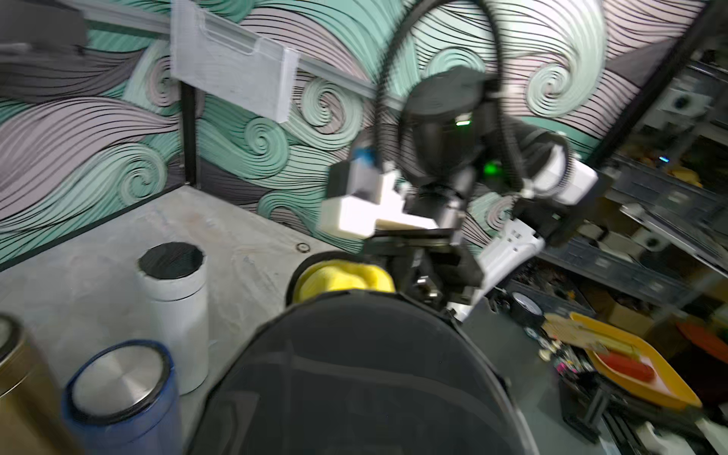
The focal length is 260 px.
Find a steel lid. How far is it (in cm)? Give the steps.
Location: (122, 376)
Edge pixels: (102, 355), (133, 406)
Size in the image = √((133 - 102)² + (406 - 355)²) = 60 px
Real size ≈ 4.6 cm
Depth = focal length × real size / size in the image = 260 × 4.6 / 60 = 19.9 cm
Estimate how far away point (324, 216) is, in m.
0.178
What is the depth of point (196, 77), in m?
0.607
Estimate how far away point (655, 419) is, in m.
0.575
